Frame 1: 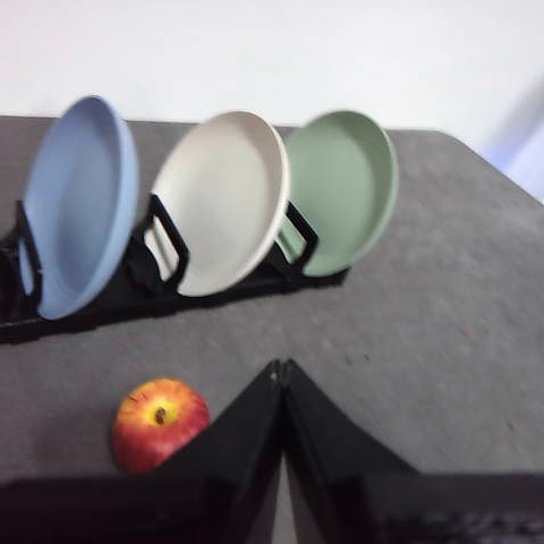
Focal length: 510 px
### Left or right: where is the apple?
left

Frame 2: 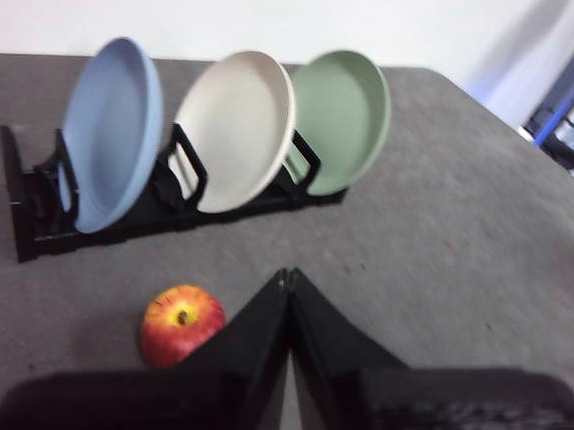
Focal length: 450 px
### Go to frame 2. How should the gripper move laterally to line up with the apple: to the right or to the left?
left

